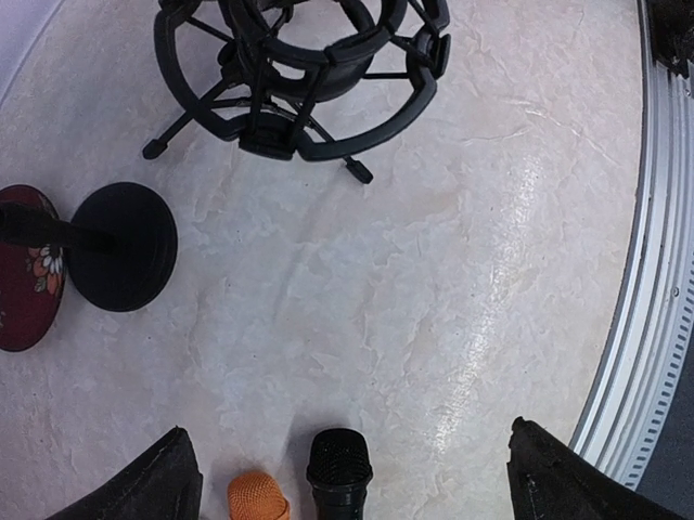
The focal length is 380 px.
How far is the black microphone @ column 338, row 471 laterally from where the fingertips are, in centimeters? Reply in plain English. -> The off-center distance of the black microphone @ column 338, row 471 from the gripper centerline is 0.7 cm to the left.
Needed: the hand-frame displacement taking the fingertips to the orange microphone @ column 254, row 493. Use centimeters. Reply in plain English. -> The displacement from the fingertips to the orange microphone @ column 254, row 493 in the end-effector frame is 7.1 cm to the left, 17.8 cm down and 8.2 cm forward.
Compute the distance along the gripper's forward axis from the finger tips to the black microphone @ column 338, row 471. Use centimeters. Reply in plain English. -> The along-axis distance from the fingertips to the black microphone @ column 338, row 471 works out to 9.2 cm.
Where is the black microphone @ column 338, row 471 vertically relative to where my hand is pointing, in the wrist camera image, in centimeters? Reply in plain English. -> In the wrist view, the vertical jog that puts the tool tip in line with the black microphone @ column 338, row 471 is 15.5 cm down.
